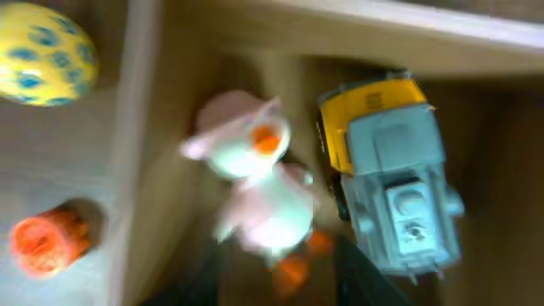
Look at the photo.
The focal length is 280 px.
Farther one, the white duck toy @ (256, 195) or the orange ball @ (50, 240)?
The orange ball
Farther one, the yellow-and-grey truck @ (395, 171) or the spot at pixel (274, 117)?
The spot at pixel (274, 117)
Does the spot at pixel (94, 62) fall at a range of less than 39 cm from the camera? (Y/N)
Y
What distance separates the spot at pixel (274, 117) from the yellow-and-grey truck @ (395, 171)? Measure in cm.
About 6.9 cm
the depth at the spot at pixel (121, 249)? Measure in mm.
About 127 mm
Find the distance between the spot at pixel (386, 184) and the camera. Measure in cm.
About 12.8 cm
